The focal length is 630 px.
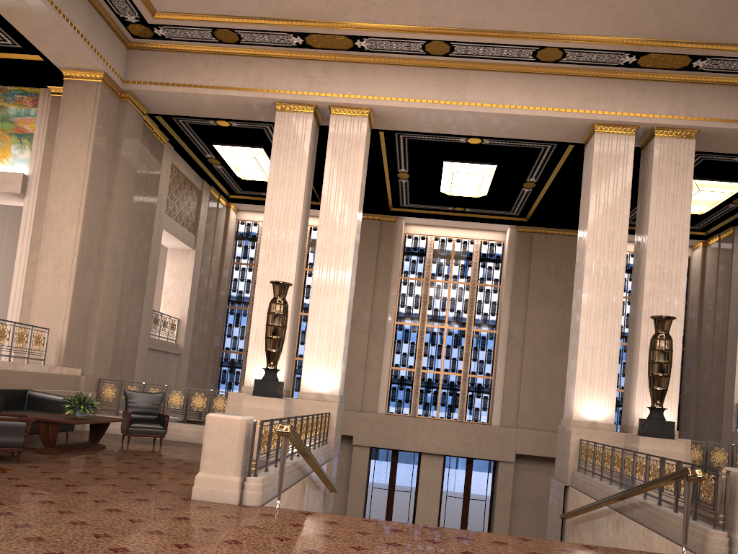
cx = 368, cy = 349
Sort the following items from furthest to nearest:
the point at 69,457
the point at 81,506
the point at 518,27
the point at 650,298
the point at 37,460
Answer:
1. the point at 650,298
2. the point at 518,27
3. the point at 69,457
4. the point at 37,460
5. the point at 81,506

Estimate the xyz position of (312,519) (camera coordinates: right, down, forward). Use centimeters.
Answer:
(-50, 149, 559)

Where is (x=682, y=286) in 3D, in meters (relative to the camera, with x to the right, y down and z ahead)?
(5.41, -1.10, 10.95)

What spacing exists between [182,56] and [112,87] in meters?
1.40

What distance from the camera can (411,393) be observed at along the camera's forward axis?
18462 millimetres

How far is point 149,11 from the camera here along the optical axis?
10.8 metres

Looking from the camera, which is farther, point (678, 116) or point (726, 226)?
point (726, 226)

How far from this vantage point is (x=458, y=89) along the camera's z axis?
1135 cm

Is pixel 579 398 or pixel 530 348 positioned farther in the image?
pixel 530 348

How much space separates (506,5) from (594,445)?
6885mm

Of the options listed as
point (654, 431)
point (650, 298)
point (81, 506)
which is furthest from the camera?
point (650, 298)

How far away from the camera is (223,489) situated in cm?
590

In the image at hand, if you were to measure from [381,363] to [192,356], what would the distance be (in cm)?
518

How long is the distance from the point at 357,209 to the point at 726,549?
26.4 feet

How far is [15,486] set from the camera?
18.6ft

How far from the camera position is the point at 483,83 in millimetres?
11328

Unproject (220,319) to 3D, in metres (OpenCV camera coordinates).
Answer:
(-4.36, -0.88, 18.71)

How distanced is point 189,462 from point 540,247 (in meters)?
12.6

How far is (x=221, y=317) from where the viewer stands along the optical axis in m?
18.7

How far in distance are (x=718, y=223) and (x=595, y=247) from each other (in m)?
7.48

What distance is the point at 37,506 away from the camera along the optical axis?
4.96 meters

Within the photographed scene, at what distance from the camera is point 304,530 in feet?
16.7

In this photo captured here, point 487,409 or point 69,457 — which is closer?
point 69,457
